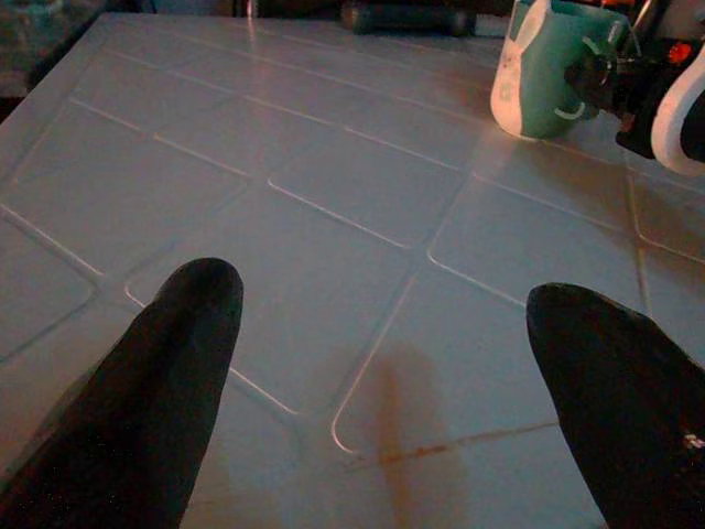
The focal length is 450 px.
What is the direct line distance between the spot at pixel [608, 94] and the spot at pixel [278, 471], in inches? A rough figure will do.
Close to 11in.
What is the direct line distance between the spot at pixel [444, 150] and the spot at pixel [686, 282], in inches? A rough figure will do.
Close to 6in.
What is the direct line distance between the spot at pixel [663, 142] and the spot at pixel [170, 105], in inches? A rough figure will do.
Close to 13in.
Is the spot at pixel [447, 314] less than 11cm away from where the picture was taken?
No
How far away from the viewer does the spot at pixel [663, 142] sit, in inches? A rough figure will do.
Roughly 9in from the viewpoint.
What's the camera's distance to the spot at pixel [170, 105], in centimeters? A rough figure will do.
Approximately 34cm.
